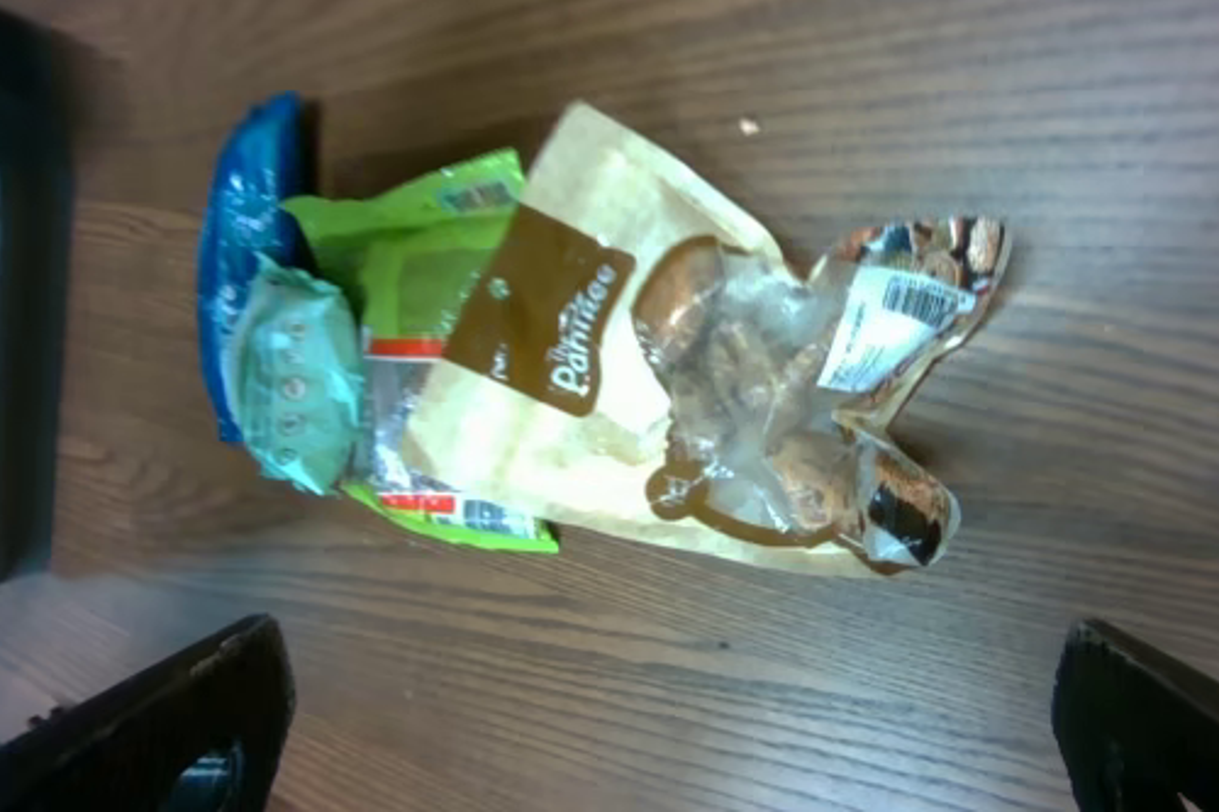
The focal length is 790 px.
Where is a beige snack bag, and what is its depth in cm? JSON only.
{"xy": [666, 393], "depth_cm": 29.7}
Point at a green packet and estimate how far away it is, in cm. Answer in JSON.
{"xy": [408, 242], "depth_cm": 35.9}
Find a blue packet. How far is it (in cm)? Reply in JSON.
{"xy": [262, 176], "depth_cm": 39.7}
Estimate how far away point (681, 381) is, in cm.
29.6
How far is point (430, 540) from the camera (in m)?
0.408
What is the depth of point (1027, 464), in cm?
28.2
